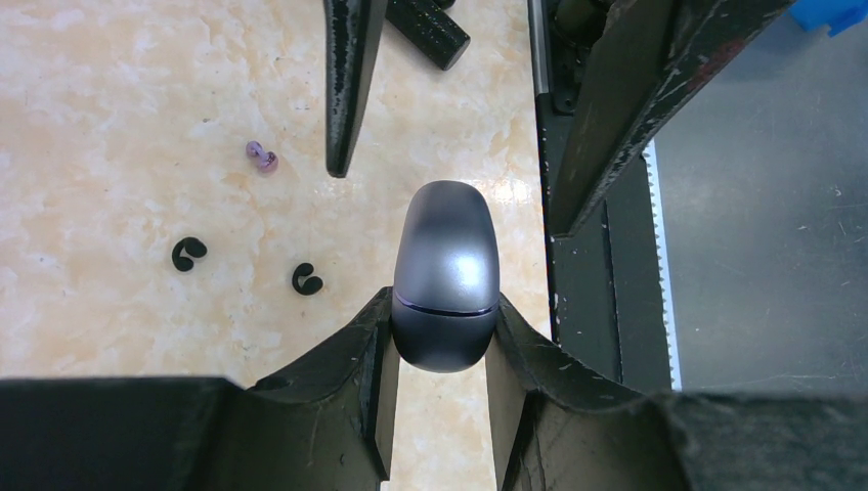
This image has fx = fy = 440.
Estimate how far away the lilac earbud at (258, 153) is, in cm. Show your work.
Real size: about 2.9 cm
Edges: (248, 142), (274, 169)
Size in the image = sqrt((274 - 248)^2 + (169 - 142)^2) = 37 px
Distance = focal length * real size / size in the image = 440 * 2.9 / 37 = 34.5 cm
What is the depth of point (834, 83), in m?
0.546
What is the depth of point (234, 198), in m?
0.366
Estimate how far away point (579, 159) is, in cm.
12.5
